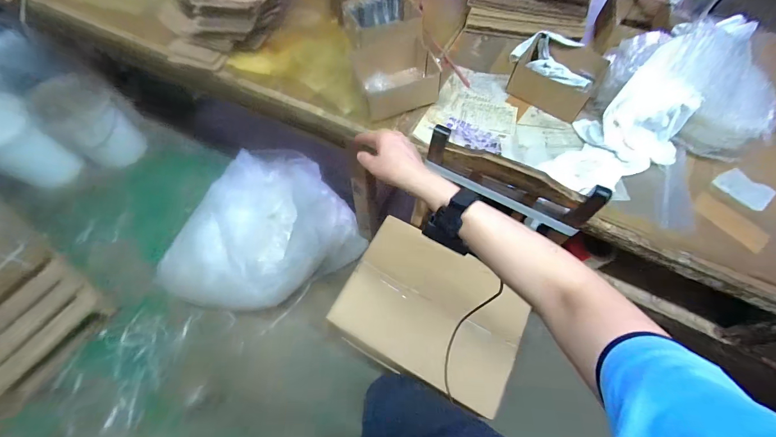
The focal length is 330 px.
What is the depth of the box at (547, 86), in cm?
86.0
